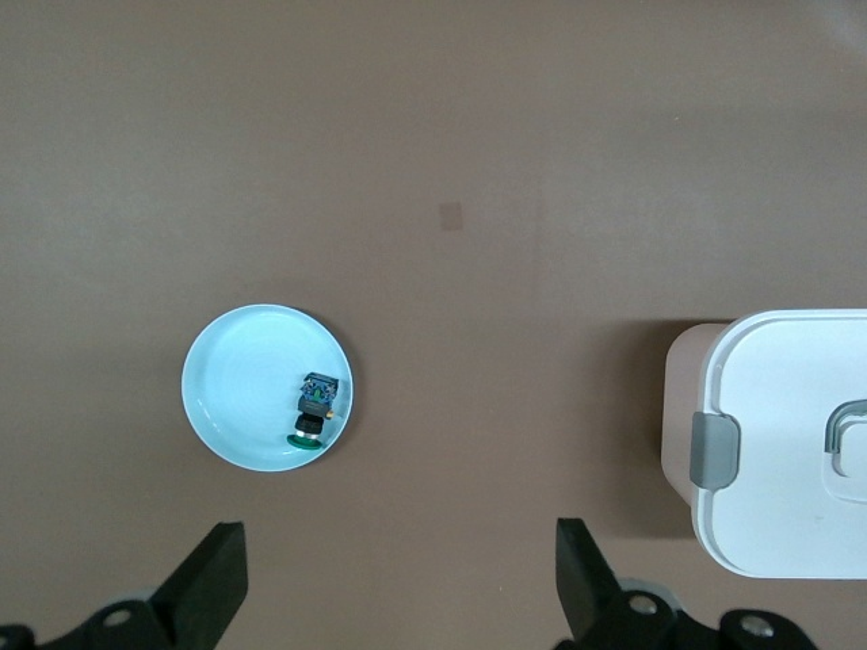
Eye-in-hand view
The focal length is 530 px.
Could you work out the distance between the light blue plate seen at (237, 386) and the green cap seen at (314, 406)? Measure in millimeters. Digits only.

95

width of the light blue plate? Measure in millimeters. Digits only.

183

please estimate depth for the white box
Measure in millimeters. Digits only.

430

